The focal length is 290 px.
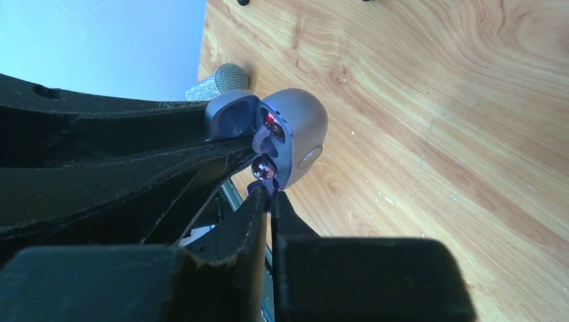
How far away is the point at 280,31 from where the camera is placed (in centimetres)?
35.6

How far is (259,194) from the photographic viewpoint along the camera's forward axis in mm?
127

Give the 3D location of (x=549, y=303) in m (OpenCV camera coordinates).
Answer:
(0.151, 0.081, 0.161)

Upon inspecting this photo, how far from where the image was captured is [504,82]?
16.9cm

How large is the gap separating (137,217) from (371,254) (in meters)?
0.106

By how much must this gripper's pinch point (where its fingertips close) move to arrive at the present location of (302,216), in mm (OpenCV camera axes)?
(31, 52, 206)

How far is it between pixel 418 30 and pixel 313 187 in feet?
0.614

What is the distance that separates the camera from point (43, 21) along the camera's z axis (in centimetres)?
51.4

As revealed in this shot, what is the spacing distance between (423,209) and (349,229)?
86mm

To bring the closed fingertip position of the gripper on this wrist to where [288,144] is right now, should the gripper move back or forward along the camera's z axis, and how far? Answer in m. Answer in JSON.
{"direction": "back", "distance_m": 0.028}

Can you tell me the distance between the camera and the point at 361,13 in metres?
0.251

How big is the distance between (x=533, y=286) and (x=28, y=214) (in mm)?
238

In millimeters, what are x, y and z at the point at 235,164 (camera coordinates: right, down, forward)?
(-22, 2, 139)

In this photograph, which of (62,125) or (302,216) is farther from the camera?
(302,216)

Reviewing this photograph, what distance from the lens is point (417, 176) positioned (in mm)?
221

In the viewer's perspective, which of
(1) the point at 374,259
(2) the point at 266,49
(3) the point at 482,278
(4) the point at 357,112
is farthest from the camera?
(2) the point at 266,49

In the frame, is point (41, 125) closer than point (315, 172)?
Yes

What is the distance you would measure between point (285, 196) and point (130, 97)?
666mm

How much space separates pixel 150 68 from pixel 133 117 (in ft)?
2.005

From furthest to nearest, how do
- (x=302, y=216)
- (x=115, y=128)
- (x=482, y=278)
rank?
1. (x=302, y=216)
2. (x=482, y=278)
3. (x=115, y=128)

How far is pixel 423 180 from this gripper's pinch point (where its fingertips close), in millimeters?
132

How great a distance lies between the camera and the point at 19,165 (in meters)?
0.104

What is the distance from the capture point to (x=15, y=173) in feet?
0.249

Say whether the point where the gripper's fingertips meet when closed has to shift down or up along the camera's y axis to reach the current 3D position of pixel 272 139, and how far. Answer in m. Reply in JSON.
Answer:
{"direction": "up", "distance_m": 0.027}

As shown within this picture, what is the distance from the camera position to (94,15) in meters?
0.541

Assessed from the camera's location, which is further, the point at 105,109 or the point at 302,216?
the point at 302,216

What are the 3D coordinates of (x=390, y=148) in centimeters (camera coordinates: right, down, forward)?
(9.1, -0.9, 23.9)
